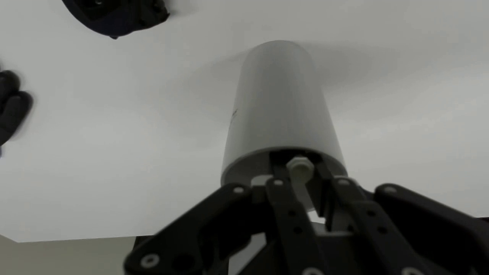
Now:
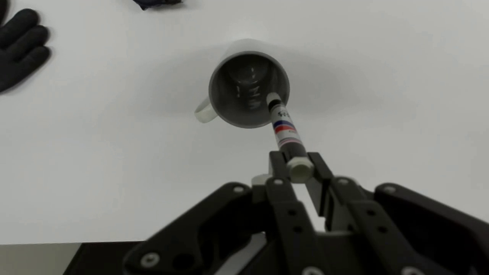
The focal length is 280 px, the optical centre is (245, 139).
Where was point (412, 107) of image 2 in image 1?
out of view
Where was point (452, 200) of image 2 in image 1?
out of view
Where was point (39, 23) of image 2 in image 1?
[1, 67]
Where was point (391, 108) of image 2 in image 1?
out of view
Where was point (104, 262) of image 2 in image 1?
hidden
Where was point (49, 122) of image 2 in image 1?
[63, 157]
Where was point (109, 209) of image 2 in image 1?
[152, 215]
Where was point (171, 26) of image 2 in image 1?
[164, 47]
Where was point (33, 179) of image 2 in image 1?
[73, 199]
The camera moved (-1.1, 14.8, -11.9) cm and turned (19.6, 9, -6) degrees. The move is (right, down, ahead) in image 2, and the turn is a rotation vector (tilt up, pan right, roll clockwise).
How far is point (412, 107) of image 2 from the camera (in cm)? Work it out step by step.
In image 1: out of view, so can't triangulate
Depth by eye ≈ 44.4 cm
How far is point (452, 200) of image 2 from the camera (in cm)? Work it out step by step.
In image 1: out of view, so can't triangulate
Depth by eye ≈ 54.0 cm
